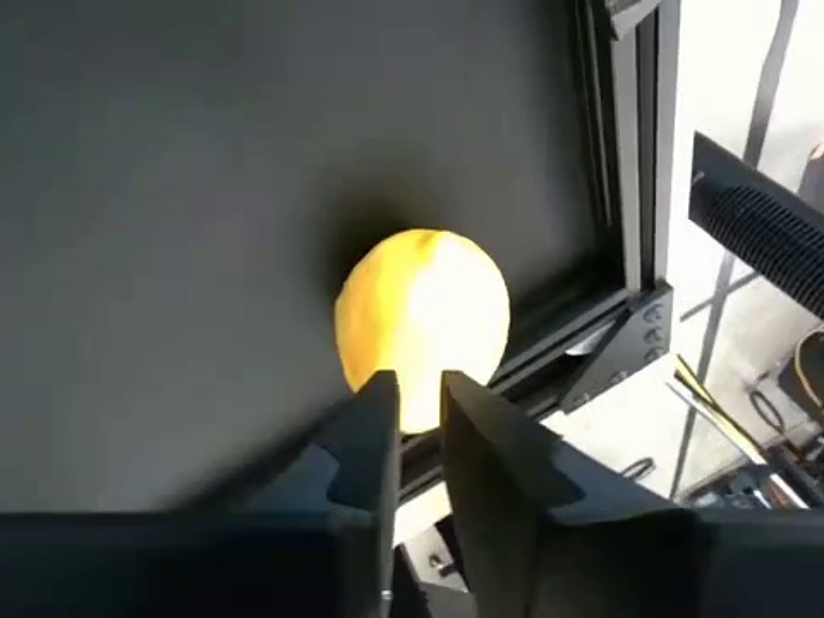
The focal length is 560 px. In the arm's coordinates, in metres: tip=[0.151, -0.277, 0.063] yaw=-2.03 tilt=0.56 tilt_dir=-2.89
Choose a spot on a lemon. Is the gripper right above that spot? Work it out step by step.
Lemon: at (421, 302)
Going straight down, the gripper lands at: (322, 210)
Gap right in the image: about 0.014 m
Gap up in the image: about -0.009 m
Image right, in the arm's axes = (cos(yaw), sin(yaw)) = (cos(-2.03), sin(-2.03)) = (-0.443, -0.896)
Image up, in the arm's axes = (-sin(yaw), cos(yaw)) = (0.896, -0.443)
Move = gap right * image right + gap up * image up = 0.014 * (-0.443, -0.896) + (-0.009) * (0.896, -0.443) = (-0.014, -0.009) m
Goal = tip + move = (0.151, -0.277) + (-0.014, -0.009) = (0.137, -0.286) m
Length of the move = sqrt((-0.014)^2 + (-0.009)^2) = 0.017 m
Lined up (within 0.02 m)? 0.017 < 0.02, so yes
